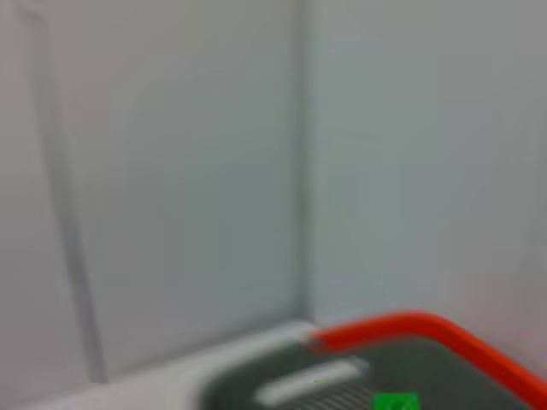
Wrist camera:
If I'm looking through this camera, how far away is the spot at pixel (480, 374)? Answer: Approximately 0.48 metres.
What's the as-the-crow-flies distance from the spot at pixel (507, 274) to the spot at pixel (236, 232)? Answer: About 0.36 metres, straight-line.
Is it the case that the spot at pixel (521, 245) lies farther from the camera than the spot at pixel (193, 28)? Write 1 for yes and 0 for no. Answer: 0
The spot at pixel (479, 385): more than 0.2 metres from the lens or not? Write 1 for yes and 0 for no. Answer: 1
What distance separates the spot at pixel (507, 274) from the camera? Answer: Roughly 0.50 metres from the viewpoint.
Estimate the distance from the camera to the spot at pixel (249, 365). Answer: 0.48 metres or so.
